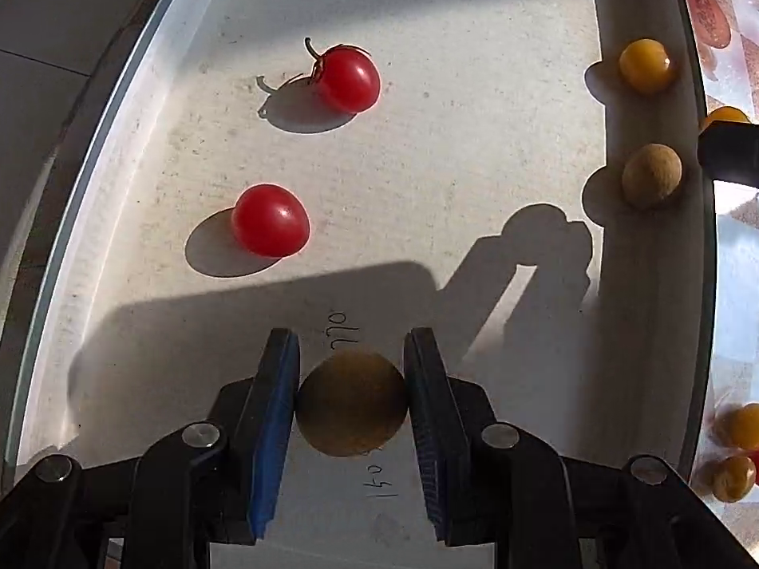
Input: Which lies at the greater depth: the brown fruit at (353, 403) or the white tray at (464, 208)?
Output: white tray
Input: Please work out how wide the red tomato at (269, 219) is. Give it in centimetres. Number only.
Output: 2.3
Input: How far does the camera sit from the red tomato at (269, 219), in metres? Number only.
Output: 0.141
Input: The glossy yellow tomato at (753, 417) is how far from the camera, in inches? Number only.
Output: 5.6
